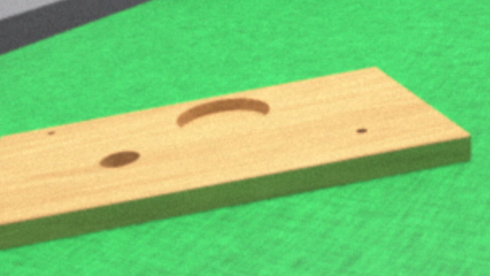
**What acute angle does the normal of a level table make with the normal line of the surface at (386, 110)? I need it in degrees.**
0°

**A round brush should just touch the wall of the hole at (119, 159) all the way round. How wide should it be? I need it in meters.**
0.02 m

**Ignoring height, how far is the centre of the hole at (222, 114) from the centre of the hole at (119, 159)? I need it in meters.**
0.06 m

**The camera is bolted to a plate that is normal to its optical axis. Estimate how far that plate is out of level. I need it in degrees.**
69°

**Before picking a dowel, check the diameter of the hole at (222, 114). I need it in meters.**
0.04 m

